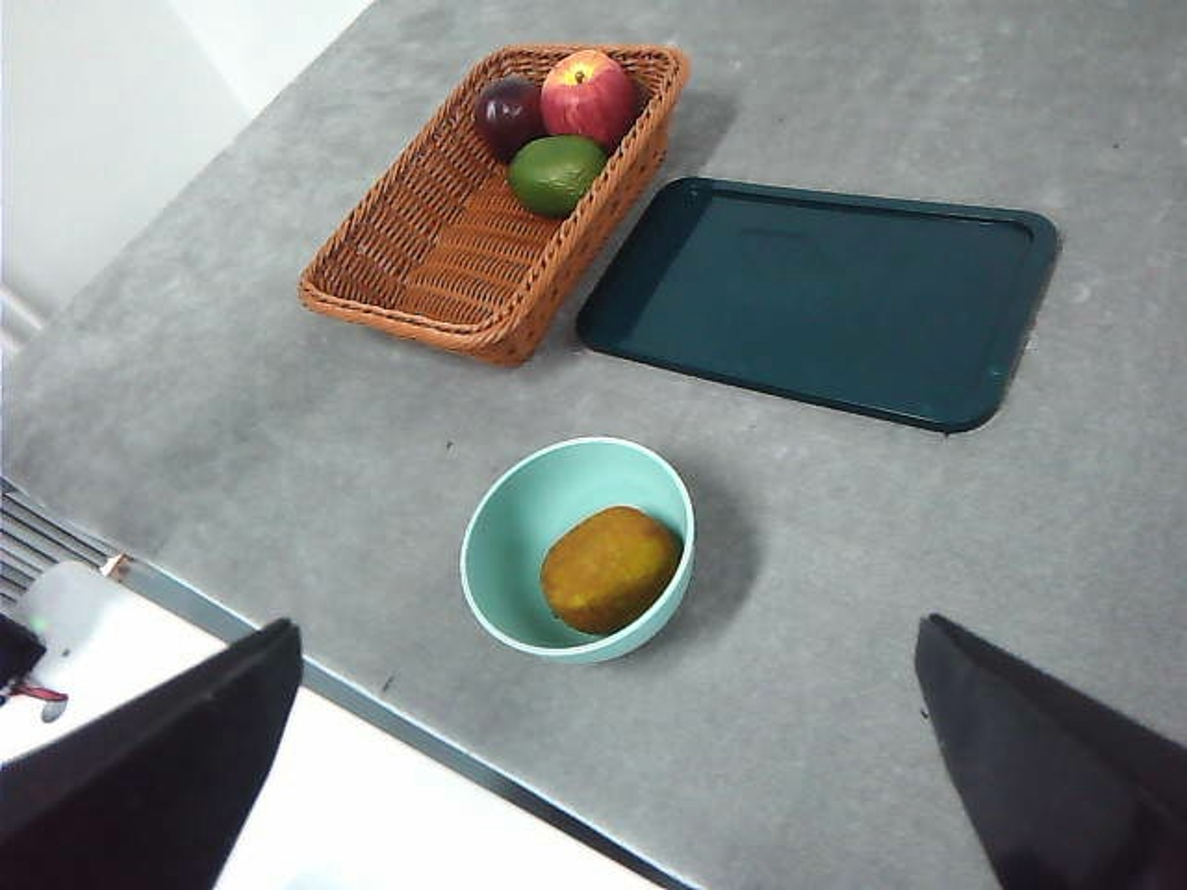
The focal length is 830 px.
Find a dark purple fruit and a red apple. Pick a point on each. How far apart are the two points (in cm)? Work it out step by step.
Dark purple fruit: at (509, 121), depth: about 62.2 cm
Red apple: at (587, 97), depth: about 58.8 cm
Difference across the image: about 5.9 cm
Depth difference = 62.2 - 58.8 = 3.4 cm
Total distance = sqrt(difference across the image^2 + depth difference^2) = sqrt(5.9^2 + 3.4^2) = 6.8 cm
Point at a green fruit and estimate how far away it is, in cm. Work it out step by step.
Location: (553, 167)
Opposite edges: (525, 207), (578, 135)
Apparent size = sqrt((578 - 525)^2 + (207 - 135)^2) = 89 px
Physical size: about 6.1 cm
Distance = focal length * physical size / apparent size = 830 * 6.1 / 89 = 56.9 cm
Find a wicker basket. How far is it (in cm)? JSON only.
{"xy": [438, 260], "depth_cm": 63.6}
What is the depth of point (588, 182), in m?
0.575
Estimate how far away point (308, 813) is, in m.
0.431
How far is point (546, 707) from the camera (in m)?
0.424
